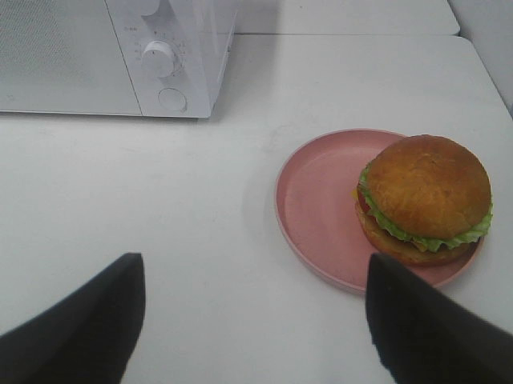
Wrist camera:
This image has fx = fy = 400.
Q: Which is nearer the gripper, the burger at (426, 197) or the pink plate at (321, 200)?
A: the burger
